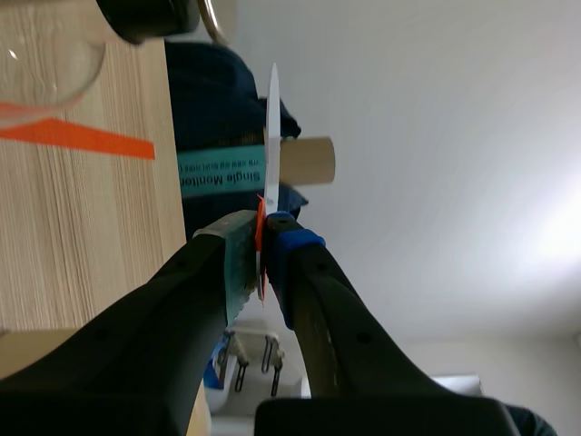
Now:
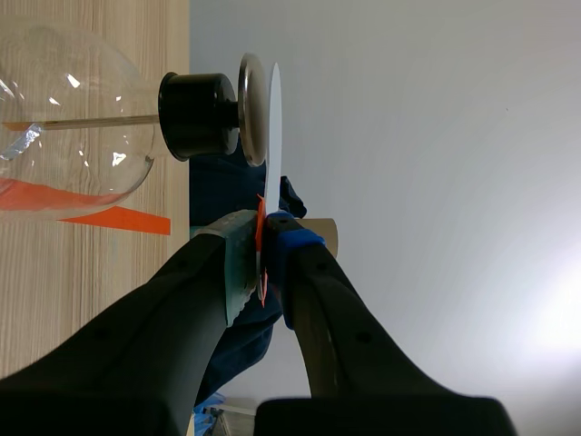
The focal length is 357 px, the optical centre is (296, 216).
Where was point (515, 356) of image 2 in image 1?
[513, 269]
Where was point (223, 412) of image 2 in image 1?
[235, 333]
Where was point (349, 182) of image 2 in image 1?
[347, 99]
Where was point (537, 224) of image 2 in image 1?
[545, 136]
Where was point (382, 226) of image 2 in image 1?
[383, 146]
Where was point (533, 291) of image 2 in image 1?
[535, 205]
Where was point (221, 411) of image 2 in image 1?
[233, 333]
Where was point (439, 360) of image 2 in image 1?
[440, 276]
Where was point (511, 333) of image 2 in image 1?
[511, 247]
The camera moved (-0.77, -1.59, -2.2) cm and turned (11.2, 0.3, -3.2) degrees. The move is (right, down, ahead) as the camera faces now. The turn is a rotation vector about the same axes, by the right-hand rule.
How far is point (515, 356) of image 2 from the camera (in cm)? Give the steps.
Match in image 1: (513, 269)
Lens distortion: small
With the camera's turn undone = (513, 269) rotated by (-11.2, -0.3, 3.2) degrees = (517, 356)
Shift in x = 517 - 515 = 2 px, too small to triangulate
Depth by eye ≈ 153.1 cm
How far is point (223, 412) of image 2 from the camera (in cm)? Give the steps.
Match in image 1: (235, 333)
Lens distortion: small
With the camera's turn undone = (235, 333) rotated by (-11.2, -0.3, 3.2) degrees = (218, 413)
Shift in x = 218 - 223 = -5 px, too small to triangulate
Depth by eye ≈ 182.6 cm
